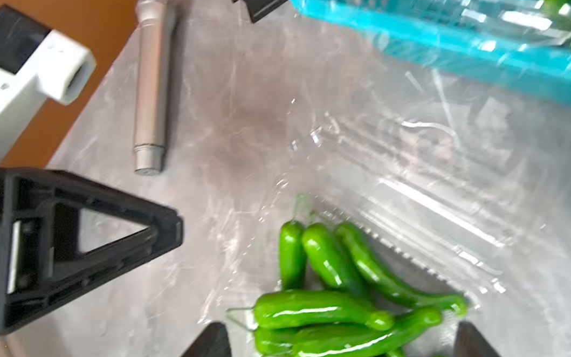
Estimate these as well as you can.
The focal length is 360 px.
Which is more close to camera, the point at [100, 111] or the point at [202, 277]? Answer: the point at [202, 277]
What's the range from the camera to the point at [463, 119]? Round it. Answer: 27 centimetres
Estimate the distance between the camera and the point at [273, 55]. Round it. Answer: 39 centimetres
Is the camera closer to the point at [529, 221] than to the point at [248, 11]? Return a boolean. Answer: true
Compute the depth of the point at [12, 66] in camera coordinates. Round it. Answer: 21 centimetres
Between the point at [273, 55] and the point at [12, 66], how far is it? Round it. Answer: 24 centimetres
